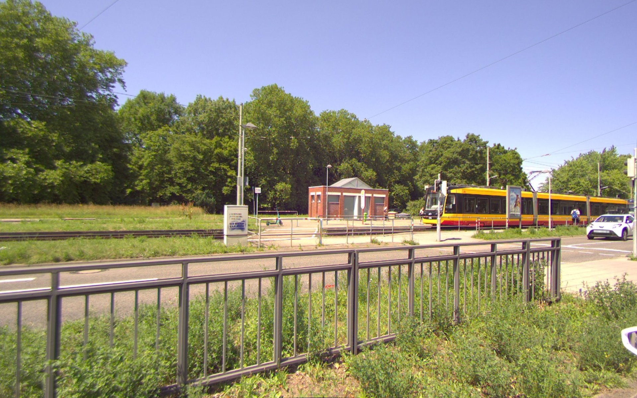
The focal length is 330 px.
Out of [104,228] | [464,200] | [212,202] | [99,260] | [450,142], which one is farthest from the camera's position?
[450,142]

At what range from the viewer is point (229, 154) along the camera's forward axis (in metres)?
50.5

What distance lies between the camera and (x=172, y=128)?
5749 cm

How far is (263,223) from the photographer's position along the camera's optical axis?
22.7 metres

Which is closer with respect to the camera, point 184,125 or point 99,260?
point 99,260

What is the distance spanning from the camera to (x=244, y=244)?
11000mm

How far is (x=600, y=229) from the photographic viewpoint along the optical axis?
19.0 meters

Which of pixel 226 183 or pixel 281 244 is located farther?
pixel 226 183

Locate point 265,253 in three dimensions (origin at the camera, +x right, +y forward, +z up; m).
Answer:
(-1.89, 11.07, -1.69)

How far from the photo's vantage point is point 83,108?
134ft

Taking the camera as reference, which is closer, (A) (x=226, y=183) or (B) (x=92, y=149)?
(B) (x=92, y=149)

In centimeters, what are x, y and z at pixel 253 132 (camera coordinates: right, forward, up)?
(-1051, 5096, 1041)

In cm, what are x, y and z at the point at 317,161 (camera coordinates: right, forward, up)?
(-66, 6555, 782)

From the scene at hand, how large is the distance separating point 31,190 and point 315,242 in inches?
1398

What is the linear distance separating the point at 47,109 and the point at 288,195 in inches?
1312

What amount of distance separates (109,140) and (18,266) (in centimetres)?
4039

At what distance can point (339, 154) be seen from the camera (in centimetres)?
7328

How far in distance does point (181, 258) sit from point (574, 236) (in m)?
20.8

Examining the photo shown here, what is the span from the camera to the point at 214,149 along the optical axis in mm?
50032

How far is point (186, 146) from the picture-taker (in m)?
47.7

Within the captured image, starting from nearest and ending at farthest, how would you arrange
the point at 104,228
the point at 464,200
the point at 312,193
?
the point at 104,228 < the point at 464,200 < the point at 312,193

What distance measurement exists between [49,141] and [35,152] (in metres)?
1.66

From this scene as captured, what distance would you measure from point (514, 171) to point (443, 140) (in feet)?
51.3
